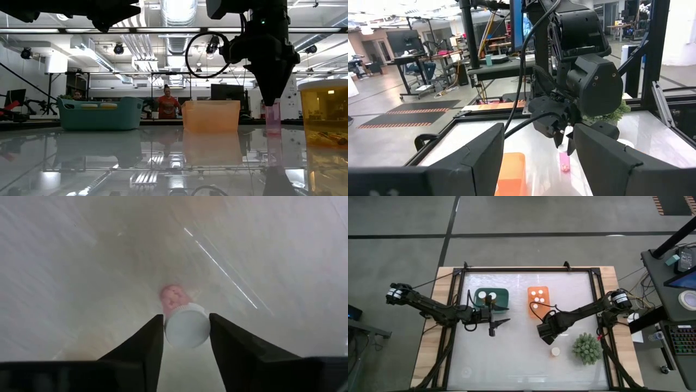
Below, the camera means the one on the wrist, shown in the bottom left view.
<question>Work out how far the medicine bottle at column 186, row 325 is from the camera's viewpoint. (Unit: m)</question>
<answer>0.102</answer>
<question>What depth would a depth sensor at the camera report for pixel column 162, row 275, in m?</question>
<answer>0.154</answer>
<question>Looking at this photo, what's the depth of pixel column 119, row 264, in m?</question>
<answer>0.147</answer>
<question>Camera-wise, pixel column 301, row 315 or pixel column 116, row 238, which is closer?</question>
<answer>pixel column 116, row 238</answer>
<question>For pixel column 76, row 252 and pixel column 249, row 310, whose distance to the camera is larger?</question>
<answer>pixel column 249, row 310</answer>
